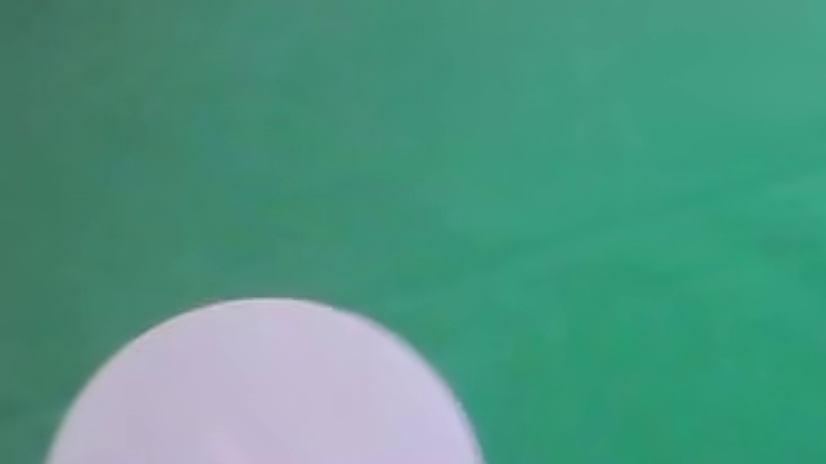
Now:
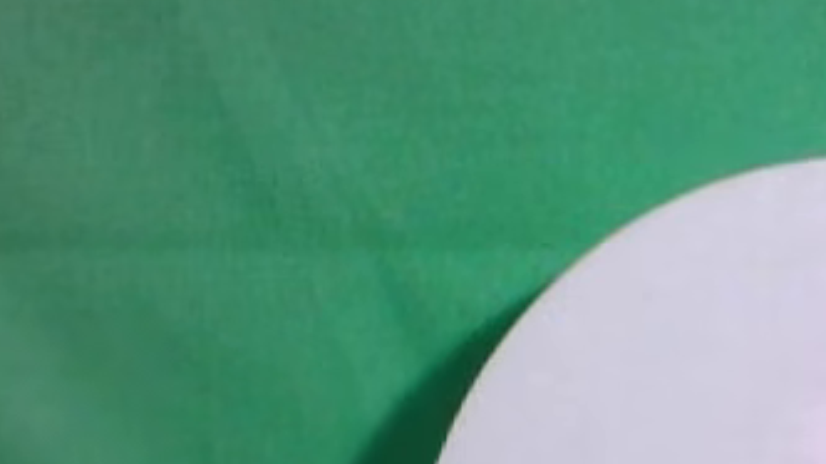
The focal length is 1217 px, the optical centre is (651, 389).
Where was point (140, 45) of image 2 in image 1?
out of view
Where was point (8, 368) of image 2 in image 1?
out of view
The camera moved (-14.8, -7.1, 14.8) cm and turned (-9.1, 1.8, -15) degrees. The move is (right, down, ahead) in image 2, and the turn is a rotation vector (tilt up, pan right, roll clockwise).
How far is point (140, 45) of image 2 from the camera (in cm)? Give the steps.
Same point in image 1: out of view, so can't triangulate
Estimated depth ≈ 19.2 cm
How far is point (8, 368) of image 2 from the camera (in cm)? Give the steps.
Same point in image 1: out of view, so can't triangulate
Estimated depth ≈ 19.2 cm
